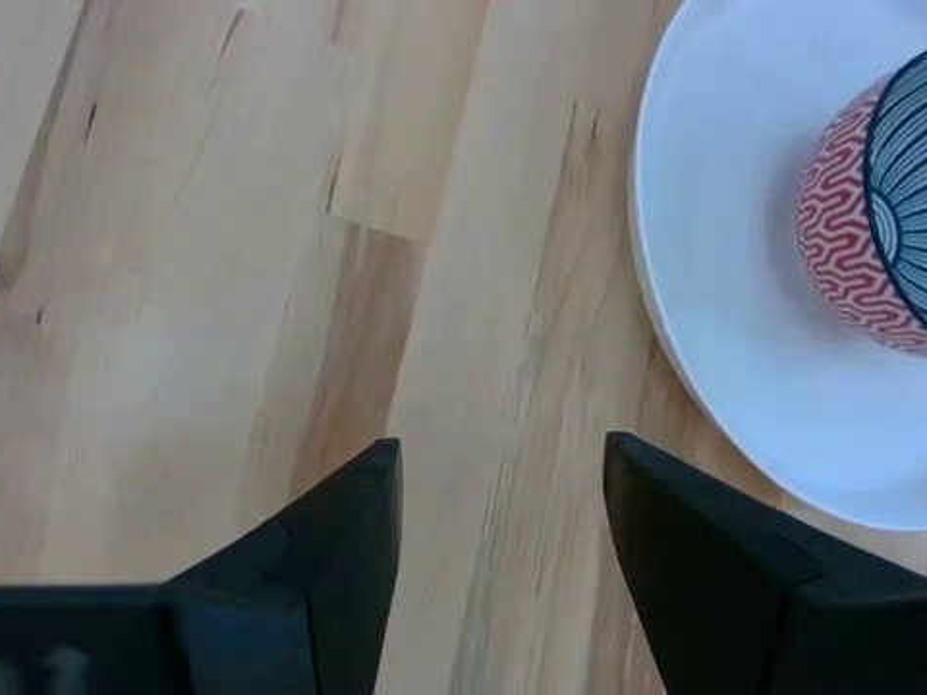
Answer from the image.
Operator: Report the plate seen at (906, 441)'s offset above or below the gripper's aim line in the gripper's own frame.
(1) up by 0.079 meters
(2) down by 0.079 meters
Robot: 2
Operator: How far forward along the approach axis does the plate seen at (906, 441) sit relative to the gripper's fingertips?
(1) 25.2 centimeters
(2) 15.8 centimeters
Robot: 2
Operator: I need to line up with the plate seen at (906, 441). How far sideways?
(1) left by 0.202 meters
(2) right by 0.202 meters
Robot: 2
